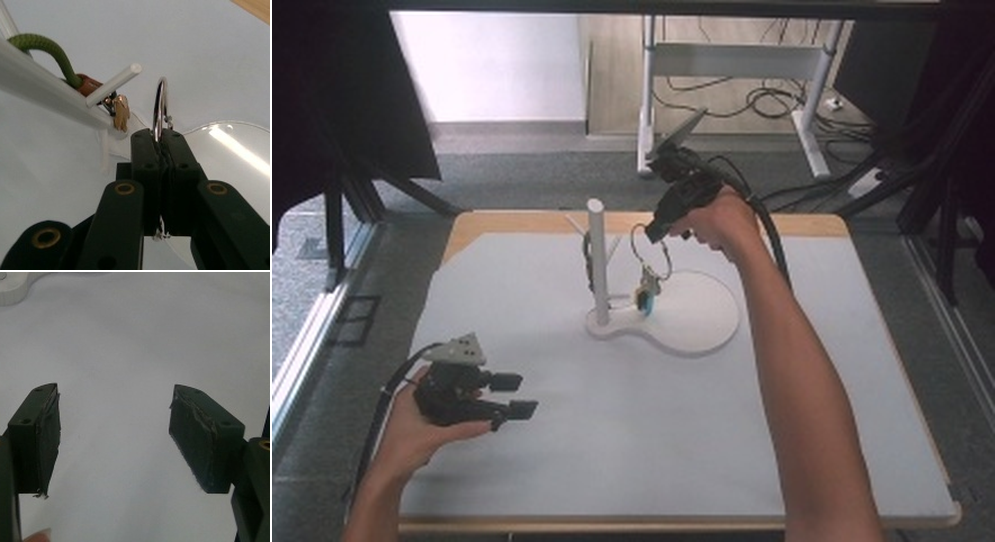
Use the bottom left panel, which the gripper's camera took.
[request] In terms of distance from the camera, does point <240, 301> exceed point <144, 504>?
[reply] yep
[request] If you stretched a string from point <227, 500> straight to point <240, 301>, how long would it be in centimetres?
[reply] 28.1 cm
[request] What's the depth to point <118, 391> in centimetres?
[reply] 21.4 cm
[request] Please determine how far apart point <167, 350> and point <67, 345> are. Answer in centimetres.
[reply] 10.5 cm
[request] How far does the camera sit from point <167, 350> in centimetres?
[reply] 26.2 cm
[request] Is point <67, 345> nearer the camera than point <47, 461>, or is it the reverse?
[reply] point <47, 461>
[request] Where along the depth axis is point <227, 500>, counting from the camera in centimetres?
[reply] 20.4 cm
